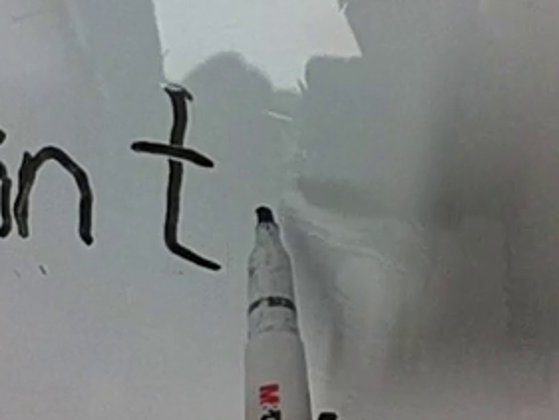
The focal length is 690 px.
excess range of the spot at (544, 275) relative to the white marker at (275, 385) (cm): 5
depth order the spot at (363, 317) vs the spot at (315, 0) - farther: spot at (363, 317)
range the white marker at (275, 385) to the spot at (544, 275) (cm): 8
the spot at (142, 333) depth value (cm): 18
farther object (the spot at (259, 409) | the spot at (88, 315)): spot at (88, 315)
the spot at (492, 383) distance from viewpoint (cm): 17
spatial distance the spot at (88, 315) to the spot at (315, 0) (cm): 11
